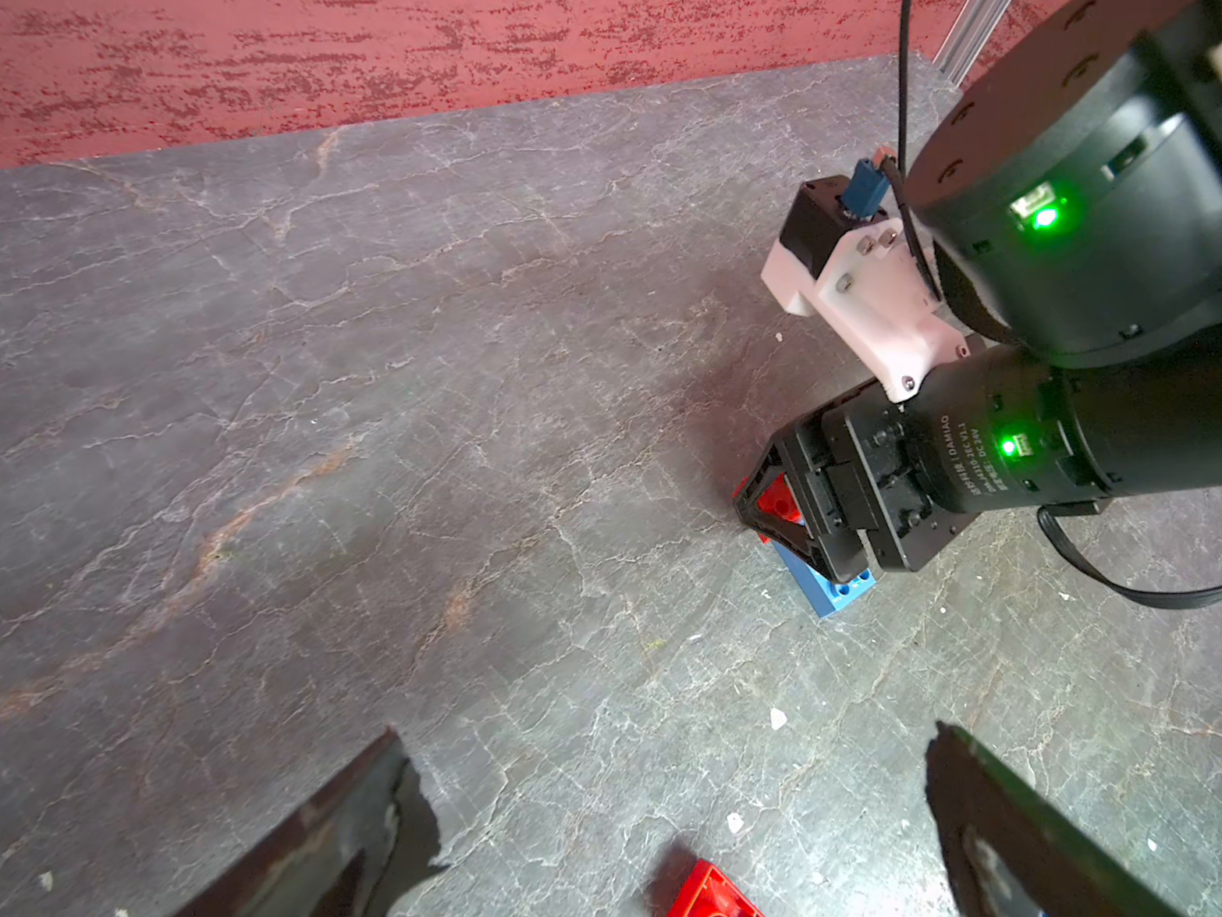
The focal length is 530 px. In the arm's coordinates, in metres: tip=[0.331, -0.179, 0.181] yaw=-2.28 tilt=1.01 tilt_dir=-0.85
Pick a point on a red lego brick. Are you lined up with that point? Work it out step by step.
Red lego brick: at (719, 899)
Going straight down, the gripper lands at: (591, 774)
Gap right in the image ≈ 0.053 m
Gap up in the image ≈ -0.042 m
Image right, in the arm's axes = (cos(yaw), sin(yaw)) = (cos(-2.28), sin(-2.28)) = (-0.651, -0.759)
Image up, in the arm's axes = (-sin(yaw), cos(yaw)) = (0.759, -0.651)
Move = gap right · image right + gap up · image up = 0.053 · (-0.651, -0.759) + (-0.042) · (0.759, -0.651) = (-0.066, -0.013) m
Goal = tip + move = (0.331, -0.179) + (-0.066, -0.013) = (0.265, -0.192) m
Length of the move = √((-0.066)² + (-0.013)²) = 0.067 m
Lined up (within 0.02 m)? 0.067 ≥ 0.02, so no
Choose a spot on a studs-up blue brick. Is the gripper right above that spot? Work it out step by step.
Studs-up blue brick: at (824, 600)
Going straight down, the gripper lands at: (591, 774)
Gap right in the image ≈ 0.120 m
Gap up in the image ≈ 0.077 m
Image right, in the arm's axes = (cos(yaw), sin(yaw)) = (cos(-2.28), sin(-2.28)) = (-0.651, -0.759)
Image up, in the arm's axes = (-sin(yaw), cos(yaw)) = (0.759, -0.651)
Move = gap right · image right + gap up · image up = 0.120 · (-0.651, -0.759) + 0.077 · (0.759, -0.651) = (-0.020, -0.141) m
Goal = tip + move = (0.331, -0.179) + (-0.020, -0.141) = (0.311, -0.320) m
Length of the move = √((-0.020)² + (-0.141)²) = 0.142 m
Lined up (within 0.02 m)? 0.142 ≥ 0.02, so no
